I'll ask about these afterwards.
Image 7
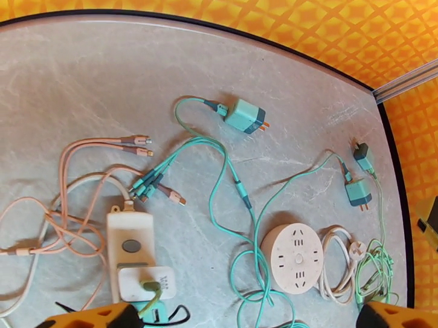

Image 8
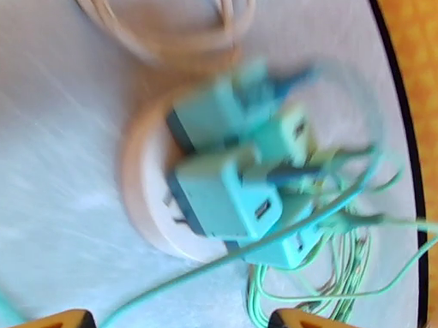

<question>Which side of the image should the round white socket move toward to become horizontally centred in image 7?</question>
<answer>left</answer>
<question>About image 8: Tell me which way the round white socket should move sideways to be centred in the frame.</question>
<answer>right</answer>
